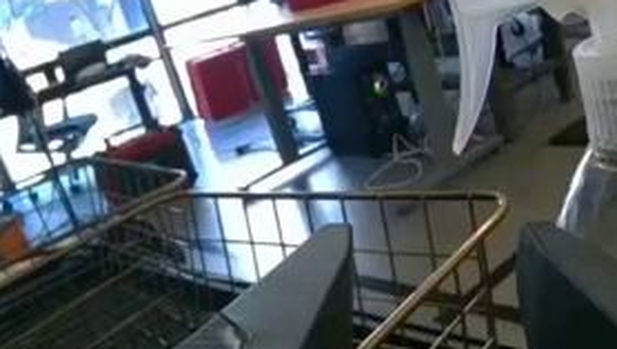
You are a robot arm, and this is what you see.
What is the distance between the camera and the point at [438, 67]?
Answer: The camera is 127.2 inches from the point at [438, 67].
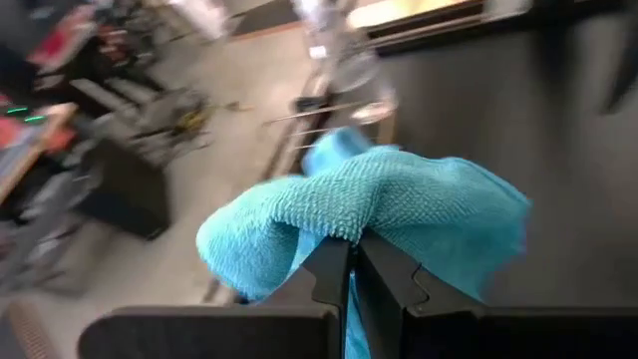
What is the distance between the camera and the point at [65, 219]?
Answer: The camera is 99.1 inches from the point at [65, 219].
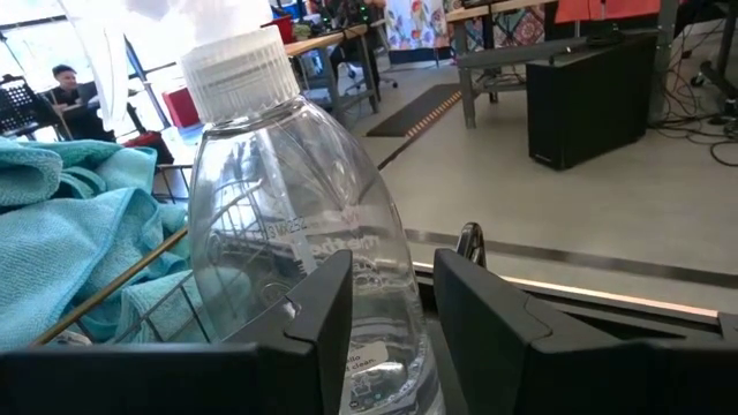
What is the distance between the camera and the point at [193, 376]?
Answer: The camera is 1.4 inches from the point at [193, 376].
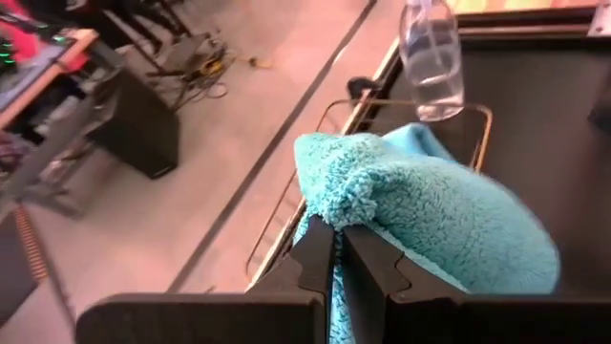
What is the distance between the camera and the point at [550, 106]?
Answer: The camera is 17.4 inches from the point at [550, 106].
